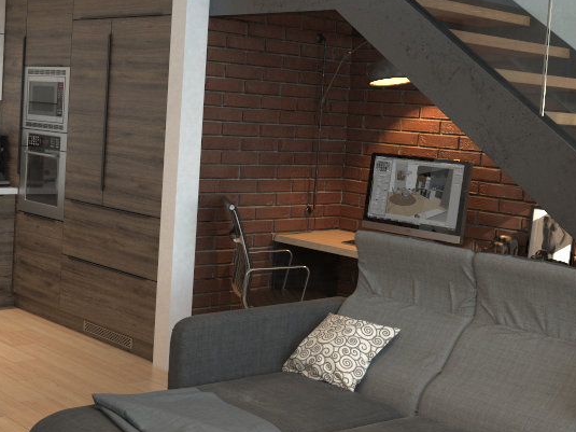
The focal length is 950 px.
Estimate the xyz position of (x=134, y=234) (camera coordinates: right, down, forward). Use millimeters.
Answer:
(-907, 108, 5594)

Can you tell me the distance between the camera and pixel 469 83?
4078 millimetres

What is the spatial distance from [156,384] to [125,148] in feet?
4.66

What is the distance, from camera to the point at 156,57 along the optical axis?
5.39m

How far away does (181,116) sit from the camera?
5.25 meters

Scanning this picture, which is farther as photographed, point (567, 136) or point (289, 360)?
point (289, 360)

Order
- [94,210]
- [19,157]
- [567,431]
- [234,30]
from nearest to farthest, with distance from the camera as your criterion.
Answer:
[567,431], [234,30], [94,210], [19,157]

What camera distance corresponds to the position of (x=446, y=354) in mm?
3898

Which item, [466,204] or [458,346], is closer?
[458,346]

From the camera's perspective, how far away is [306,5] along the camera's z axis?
4.75 metres

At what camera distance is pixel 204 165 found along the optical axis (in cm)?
542

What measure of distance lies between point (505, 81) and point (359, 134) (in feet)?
7.12

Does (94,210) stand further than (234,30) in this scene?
Yes

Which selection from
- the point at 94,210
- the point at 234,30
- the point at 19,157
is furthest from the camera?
the point at 19,157

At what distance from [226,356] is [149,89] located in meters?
2.07

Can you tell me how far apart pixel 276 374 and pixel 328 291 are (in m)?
2.25

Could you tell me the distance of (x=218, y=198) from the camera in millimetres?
5511

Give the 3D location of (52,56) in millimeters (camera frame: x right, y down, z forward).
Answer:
(-1559, -1053, 6209)

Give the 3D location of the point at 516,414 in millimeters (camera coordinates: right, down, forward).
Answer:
(817, 710, 3511)

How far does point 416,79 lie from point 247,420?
69.7 inches

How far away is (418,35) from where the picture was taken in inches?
168

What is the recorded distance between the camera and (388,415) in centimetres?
368

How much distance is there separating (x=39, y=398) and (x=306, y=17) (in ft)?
8.99
